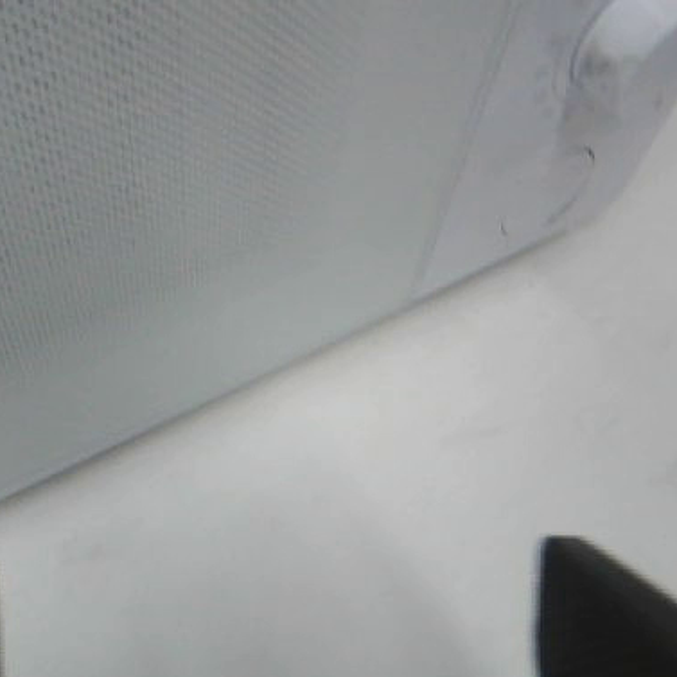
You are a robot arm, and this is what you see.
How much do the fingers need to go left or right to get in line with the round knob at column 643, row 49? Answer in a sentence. It comes to 10.2 cm to the right.
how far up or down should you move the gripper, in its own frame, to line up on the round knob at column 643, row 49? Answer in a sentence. The round knob at column 643, row 49 is 7.3 cm up.
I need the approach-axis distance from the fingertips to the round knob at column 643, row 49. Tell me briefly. Close to 15.6 cm.
